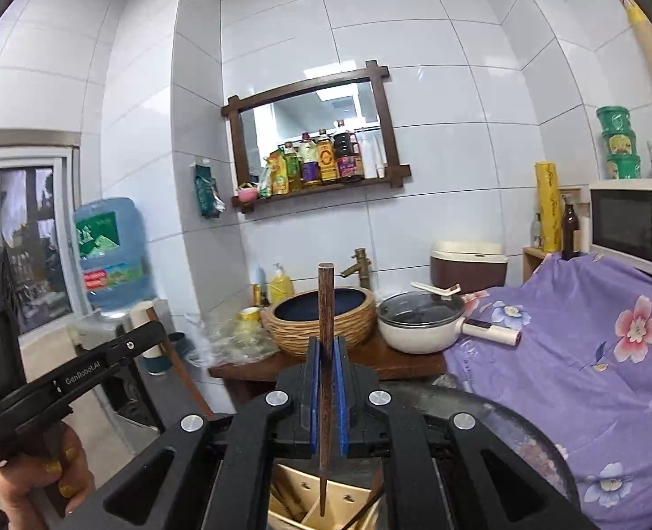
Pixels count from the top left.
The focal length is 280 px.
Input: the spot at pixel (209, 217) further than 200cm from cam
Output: No.
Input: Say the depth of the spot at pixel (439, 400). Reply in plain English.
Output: Roughly 55.1cm.
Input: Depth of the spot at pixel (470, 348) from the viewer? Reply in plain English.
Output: Roughly 69.4cm from the viewpoint.
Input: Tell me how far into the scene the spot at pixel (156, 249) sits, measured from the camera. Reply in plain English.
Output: It's 89.4cm away.
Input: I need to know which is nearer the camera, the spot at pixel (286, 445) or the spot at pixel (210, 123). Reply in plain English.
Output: Closer: the spot at pixel (286, 445)
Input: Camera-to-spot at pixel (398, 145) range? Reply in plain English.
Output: Maybe 104.2cm.
